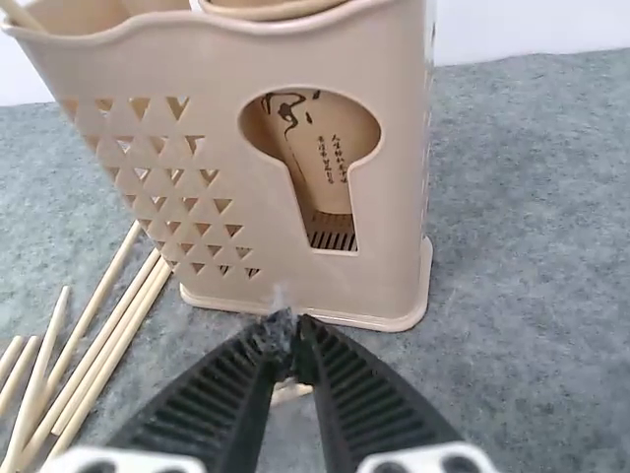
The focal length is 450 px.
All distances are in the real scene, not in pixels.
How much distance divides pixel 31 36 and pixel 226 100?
6.8cm

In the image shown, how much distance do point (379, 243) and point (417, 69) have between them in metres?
0.080

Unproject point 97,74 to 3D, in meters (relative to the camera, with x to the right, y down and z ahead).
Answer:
(-0.075, -0.056, 0.157)

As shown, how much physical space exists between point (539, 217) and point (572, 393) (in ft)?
0.349

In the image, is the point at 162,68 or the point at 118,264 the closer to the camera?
the point at 162,68

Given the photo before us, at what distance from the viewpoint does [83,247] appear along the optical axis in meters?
0.328

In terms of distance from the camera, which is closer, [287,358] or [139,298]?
[287,358]

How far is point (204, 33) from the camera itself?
13.5 cm

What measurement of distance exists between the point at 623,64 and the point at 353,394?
0.384 meters

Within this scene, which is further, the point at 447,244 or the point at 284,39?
the point at 447,244

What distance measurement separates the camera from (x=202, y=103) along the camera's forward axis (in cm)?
15.9

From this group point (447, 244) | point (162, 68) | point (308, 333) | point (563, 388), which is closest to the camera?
point (308, 333)

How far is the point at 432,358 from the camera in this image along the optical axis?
220mm

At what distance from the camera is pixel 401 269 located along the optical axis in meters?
0.210

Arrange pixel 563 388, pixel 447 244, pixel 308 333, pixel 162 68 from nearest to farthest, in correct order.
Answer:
1. pixel 308 333
2. pixel 162 68
3. pixel 563 388
4. pixel 447 244

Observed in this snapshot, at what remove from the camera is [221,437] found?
84 millimetres

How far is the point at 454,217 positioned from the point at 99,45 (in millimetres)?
211

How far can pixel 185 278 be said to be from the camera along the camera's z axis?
0.863 ft

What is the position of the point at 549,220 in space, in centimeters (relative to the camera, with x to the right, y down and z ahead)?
(13.8, -0.8, 26.0)

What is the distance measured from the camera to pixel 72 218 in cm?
35.2

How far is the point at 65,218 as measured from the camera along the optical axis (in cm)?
35.4

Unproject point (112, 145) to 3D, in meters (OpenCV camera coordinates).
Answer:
(-0.082, -0.037, 0.186)

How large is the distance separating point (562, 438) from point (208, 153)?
0.612ft
